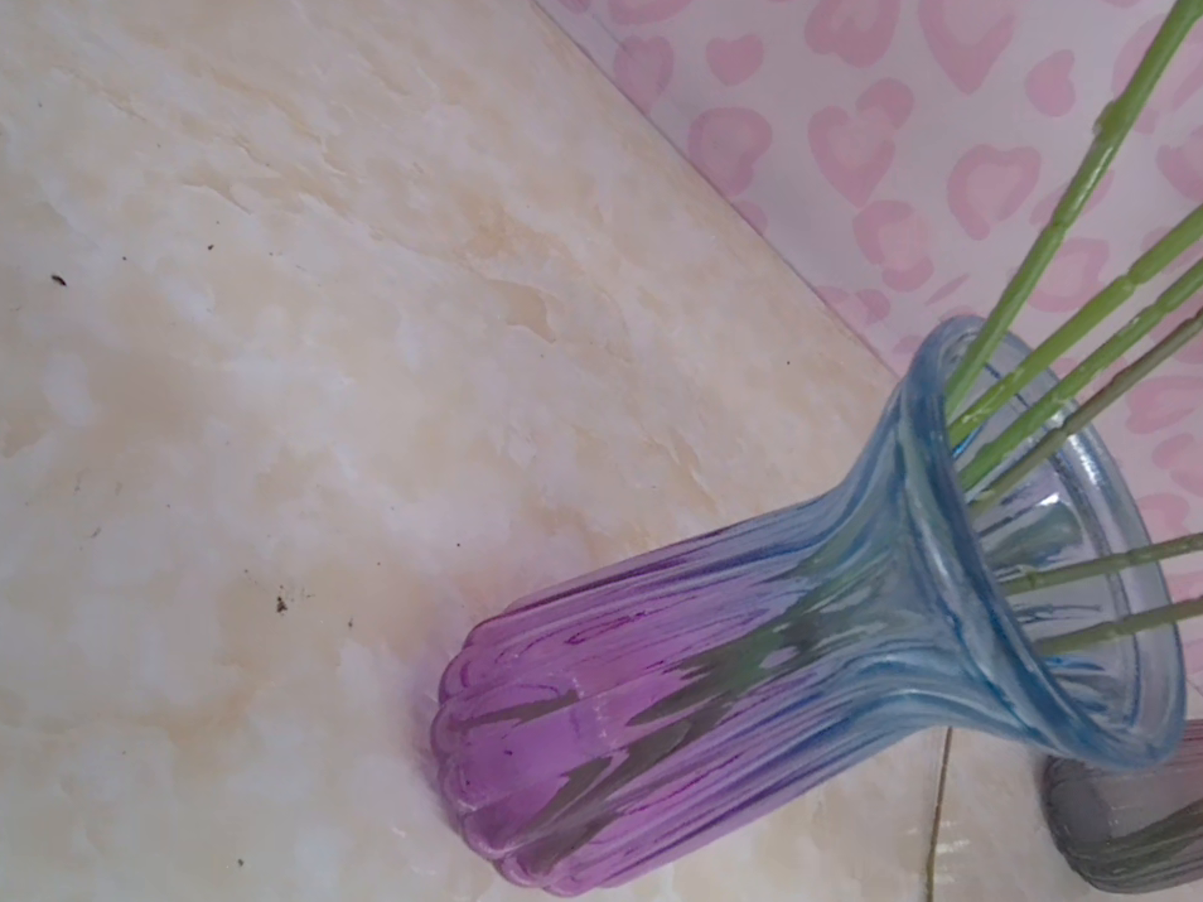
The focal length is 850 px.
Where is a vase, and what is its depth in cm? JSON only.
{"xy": [695, 681], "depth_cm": 22.9}
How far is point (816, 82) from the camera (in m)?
0.567
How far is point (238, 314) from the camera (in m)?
0.329
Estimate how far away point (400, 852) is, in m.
0.296
